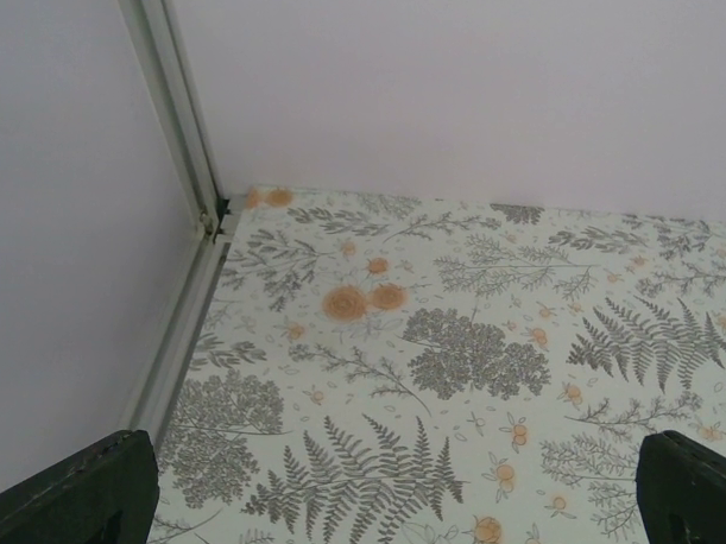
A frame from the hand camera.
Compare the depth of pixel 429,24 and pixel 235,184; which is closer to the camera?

That would be pixel 429,24.

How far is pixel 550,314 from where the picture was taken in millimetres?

About 470 millimetres.

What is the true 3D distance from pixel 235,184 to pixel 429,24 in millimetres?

~275 millimetres

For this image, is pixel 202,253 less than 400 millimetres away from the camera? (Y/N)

N

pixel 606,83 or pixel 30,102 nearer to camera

Pixel 30,102 is closer to the camera.

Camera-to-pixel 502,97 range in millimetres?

Approximately 467 millimetres.

